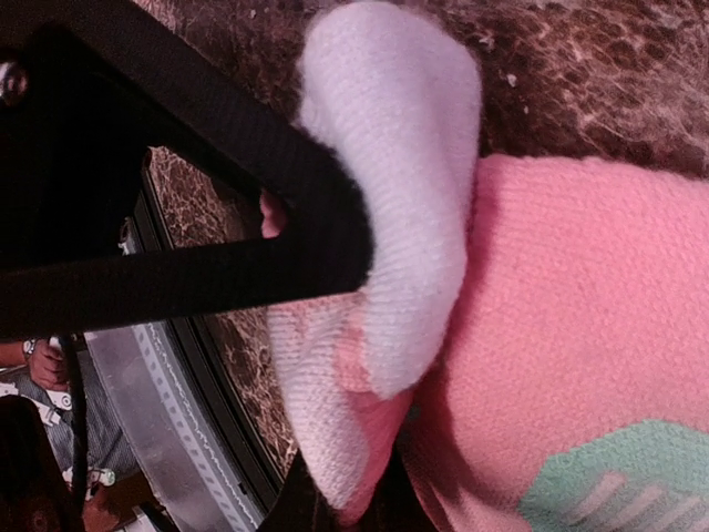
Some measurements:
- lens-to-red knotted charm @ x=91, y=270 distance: no red knotted charm visible
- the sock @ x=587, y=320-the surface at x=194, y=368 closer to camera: the sock @ x=587, y=320
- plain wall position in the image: not in view
